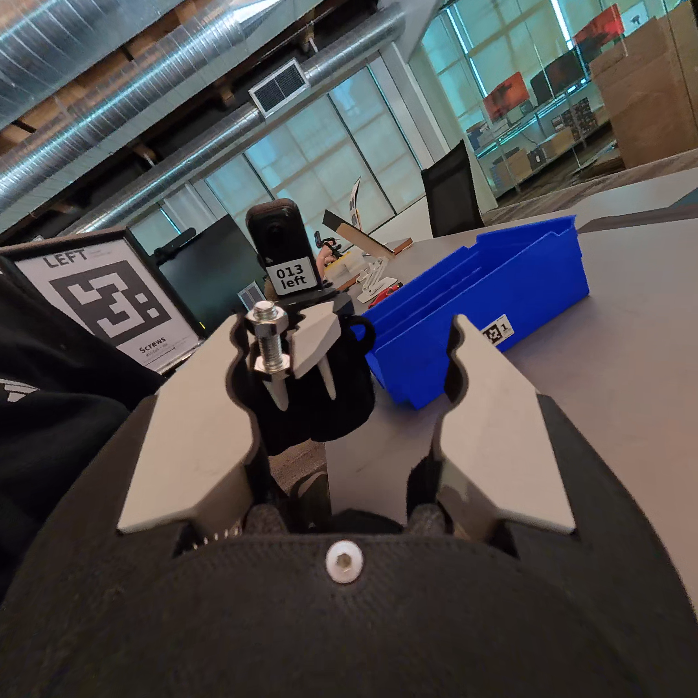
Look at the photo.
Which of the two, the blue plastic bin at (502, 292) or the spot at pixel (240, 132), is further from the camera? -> spot at pixel (240, 132)
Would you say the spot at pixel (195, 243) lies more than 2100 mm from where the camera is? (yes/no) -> Yes.
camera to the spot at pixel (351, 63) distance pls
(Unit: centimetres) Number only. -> 406.8
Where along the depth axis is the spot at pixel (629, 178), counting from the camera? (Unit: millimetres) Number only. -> 2658
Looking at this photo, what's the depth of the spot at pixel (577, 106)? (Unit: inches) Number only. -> 173.8
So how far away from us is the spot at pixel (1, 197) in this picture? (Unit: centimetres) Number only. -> 264.6
